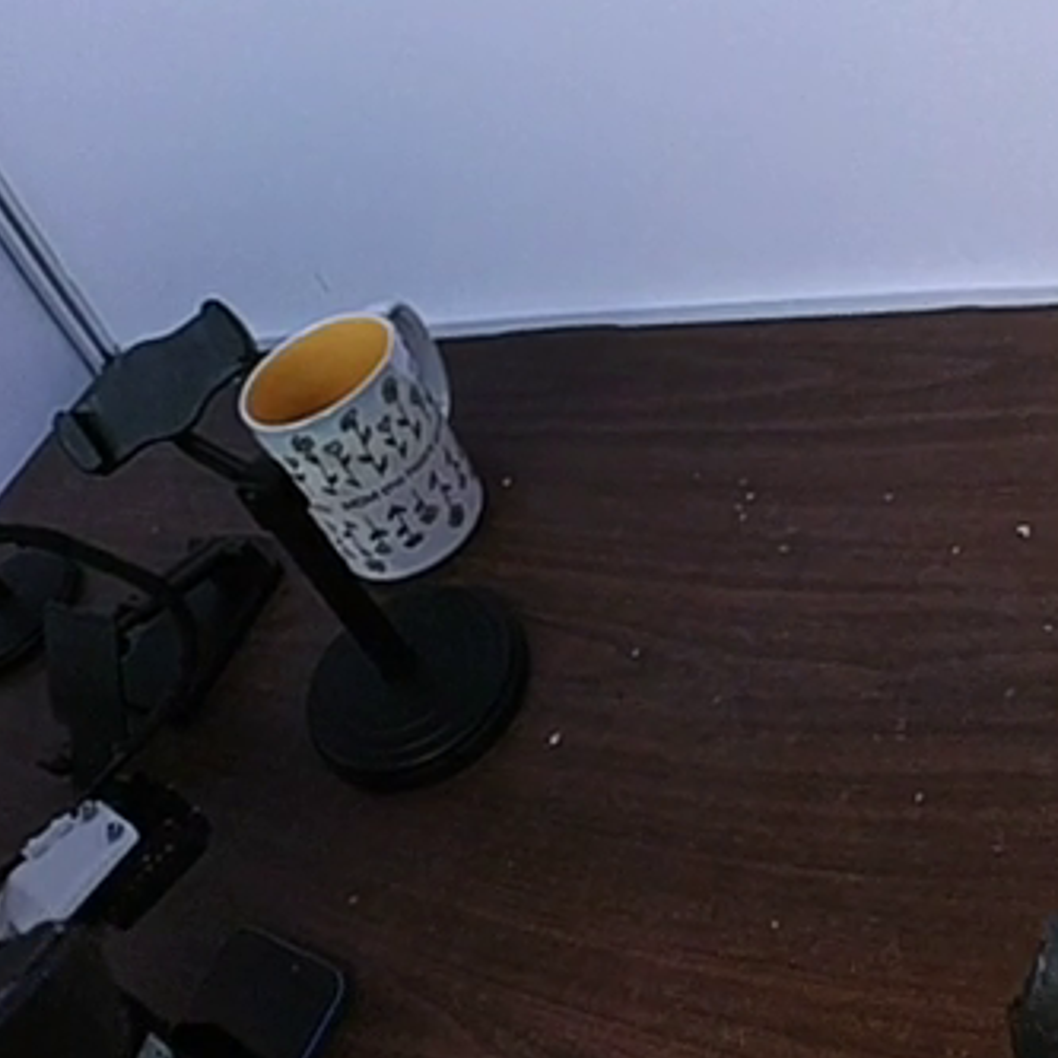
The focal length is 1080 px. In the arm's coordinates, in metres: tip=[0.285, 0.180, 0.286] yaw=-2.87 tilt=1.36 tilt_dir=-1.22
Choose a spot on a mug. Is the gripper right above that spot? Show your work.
Mug: at (354, 471)
Going straight down, the gripper lands: below the picture
Error right in the picture ≈ -0.170 m
Error up in the picture ≈ 0.355 m
Picture right, in the arm's axes = (cos(yaw), sin(yaw)) = (cos(-2.87), sin(-2.87)) = (-0.963, -0.268)
Picture up, in the arm's axes = (-sin(yaw), cos(yaw)) = (0.268, -0.963)
Move = error right × picture right + error up × picture up = -0.170 × (-0.963, -0.268) + 0.355 × (0.268, -0.963) = (0.259, -0.296) m
Target = tip + move = (0.285, 0.180) + (0.259, -0.296) = (0.544, -0.116) m
Distance to move = √(0.259² + (-0.296)²) = 0.393 m
Lined up (within 0.02 m)? 0.393 ≥ 0.02, so no
